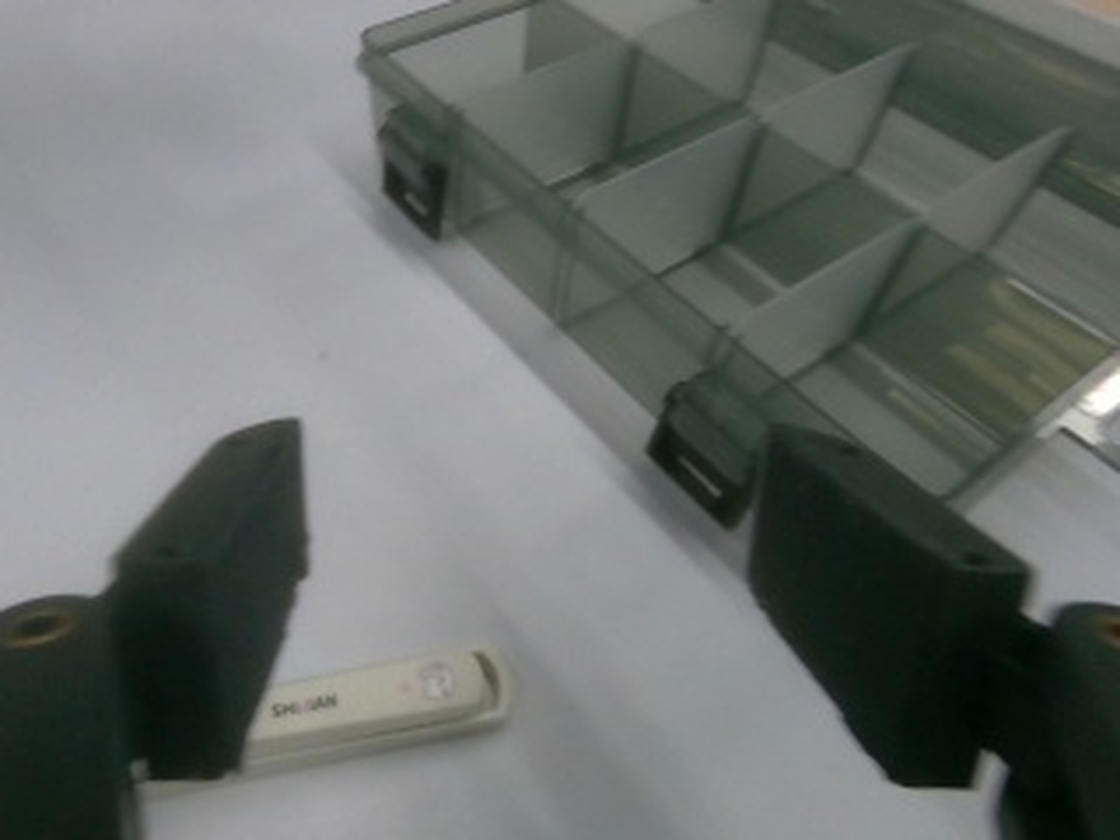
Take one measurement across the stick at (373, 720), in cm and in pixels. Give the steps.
Physical size ≈ 1.5 cm
Endpoints: (364, 669), (380, 751)
Apparent size = sqrt((380 - 364)^2 + (751 - 669)^2) = 84 px
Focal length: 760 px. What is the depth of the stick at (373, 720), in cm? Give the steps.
Distance from the camera = focal length * physical size / apparent size = 760 * 1.5 / 84 = 13.6 cm
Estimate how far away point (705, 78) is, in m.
0.251
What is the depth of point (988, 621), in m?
0.067
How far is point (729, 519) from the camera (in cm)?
16.4
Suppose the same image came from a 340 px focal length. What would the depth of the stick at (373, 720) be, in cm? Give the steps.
Distance from the camera = focal length * physical size / apparent size = 340 * 1.5 / 84 = 6.1 cm
